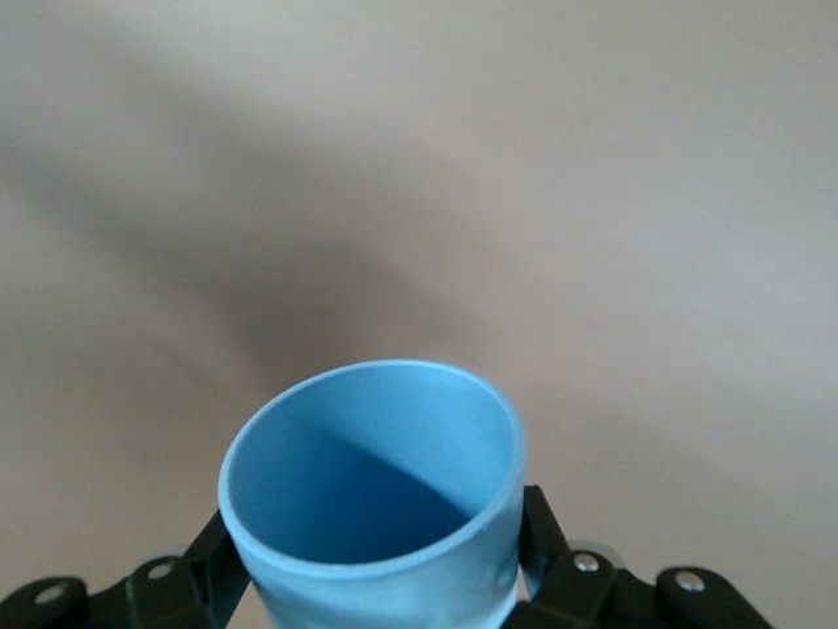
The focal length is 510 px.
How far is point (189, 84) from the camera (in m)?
0.319
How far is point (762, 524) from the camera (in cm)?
30.4
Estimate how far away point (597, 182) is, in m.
0.283
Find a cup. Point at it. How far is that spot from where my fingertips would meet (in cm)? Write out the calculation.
Where the fingertips would meet: at (388, 501), depth ≈ 16.4 cm
Cup: at (371, 485), depth ≈ 17.3 cm
Forward = object depth - fingertip depth = 17.3 - 16.4 = 0.9 cm
Right of the fingertips ≈ -0.7 cm
Down from the fingertips ≈ -0.2 cm
Distance = sqrt(forward^2 + right^2 + down^2) = sqrt(0.9^2 + (-0.7)^2 + (-0.2)^2) = 1.2 cm
